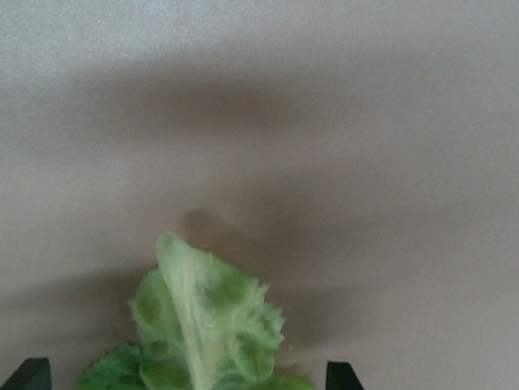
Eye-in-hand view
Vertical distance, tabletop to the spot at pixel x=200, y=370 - 2.3 cm
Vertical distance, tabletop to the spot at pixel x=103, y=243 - 0.0 cm
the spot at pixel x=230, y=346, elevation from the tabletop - 1.7 cm
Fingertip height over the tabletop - 3.9 cm
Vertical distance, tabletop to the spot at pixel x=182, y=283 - 3.1 cm
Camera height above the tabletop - 17.9 cm
